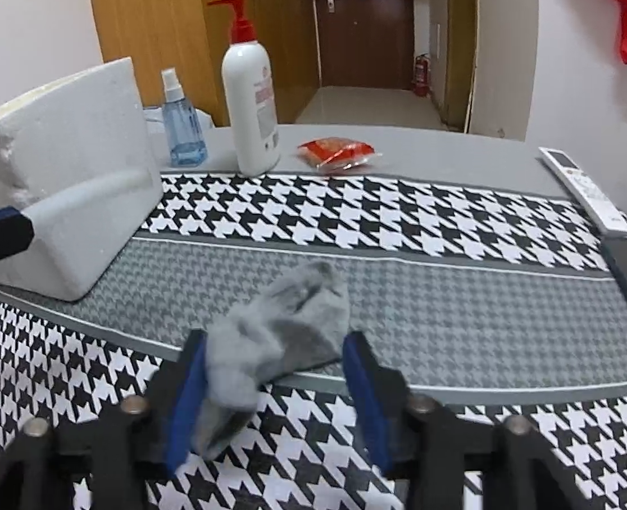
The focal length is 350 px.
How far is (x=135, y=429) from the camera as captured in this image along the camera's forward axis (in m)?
0.07

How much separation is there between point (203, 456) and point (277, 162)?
12.90 inches

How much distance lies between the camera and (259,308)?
0.19 meters

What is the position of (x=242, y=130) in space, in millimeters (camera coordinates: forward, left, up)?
(334, 72, 129)

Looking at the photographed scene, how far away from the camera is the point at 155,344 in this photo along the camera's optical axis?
0.20m

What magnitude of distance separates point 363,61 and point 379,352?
377.8 cm

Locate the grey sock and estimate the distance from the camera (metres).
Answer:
(276, 334), 0.180 metres

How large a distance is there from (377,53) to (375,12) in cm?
47.3

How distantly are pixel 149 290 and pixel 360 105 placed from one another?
3.10 meters

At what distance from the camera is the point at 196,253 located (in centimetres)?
27.5

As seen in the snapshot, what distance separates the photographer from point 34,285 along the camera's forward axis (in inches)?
8.91

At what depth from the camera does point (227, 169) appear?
391mm

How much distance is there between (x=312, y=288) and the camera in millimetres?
204

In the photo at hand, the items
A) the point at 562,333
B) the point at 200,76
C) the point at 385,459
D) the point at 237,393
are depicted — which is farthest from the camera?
the point at 200,76

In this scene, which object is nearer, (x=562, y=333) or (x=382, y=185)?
(x=562, y=333)

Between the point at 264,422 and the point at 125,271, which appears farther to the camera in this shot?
the point at 125,271

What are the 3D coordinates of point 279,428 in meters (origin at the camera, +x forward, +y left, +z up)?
(0.163, 0.016, -0.090)

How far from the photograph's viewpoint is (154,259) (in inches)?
10.64
